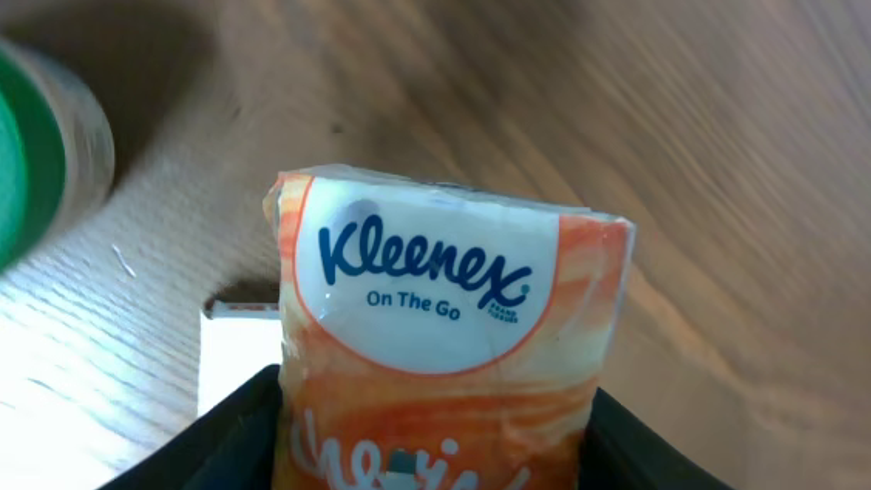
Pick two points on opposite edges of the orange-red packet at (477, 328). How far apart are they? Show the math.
Real span ~ 4.7 cm
Edges: (283, 328), (612, 328)
Span in the image = 612 - 283 = 329 px
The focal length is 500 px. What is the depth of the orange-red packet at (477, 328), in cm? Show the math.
Depth = focal length * real span / span in the image = 500 * 4.7 / 329 = 7.1 cm
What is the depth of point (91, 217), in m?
0.175
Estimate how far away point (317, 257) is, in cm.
6.9
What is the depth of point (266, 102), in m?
0.189
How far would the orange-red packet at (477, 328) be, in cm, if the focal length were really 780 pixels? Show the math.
Depth = focal length * real span / span in the image = 780 * 4.7 / 329 = 11.1 cm
